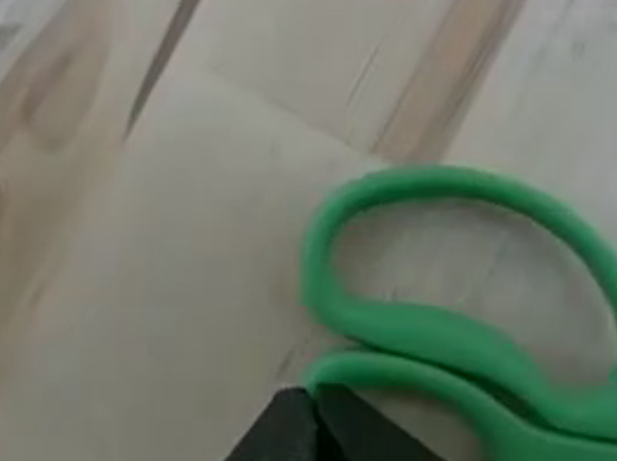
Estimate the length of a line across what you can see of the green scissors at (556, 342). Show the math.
Actual span ≈ 3.5 cm
Edges: (488, 453), (612, 253)
Span in pixels = √((612 − 488)² + (453 − 253)²) = 235 px
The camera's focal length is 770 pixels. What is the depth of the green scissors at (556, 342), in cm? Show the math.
Distance = focal length × actual span / span in pixels = 770 × 3.5 / 235 = 11.5 cm
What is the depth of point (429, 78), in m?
0.115
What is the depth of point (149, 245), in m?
0.115
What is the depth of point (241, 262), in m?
0.115
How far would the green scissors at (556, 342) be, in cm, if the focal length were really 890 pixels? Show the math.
Distance = focal length × actual span / span in pixels = 890 × 3.5 / 235 = 13.3 cm
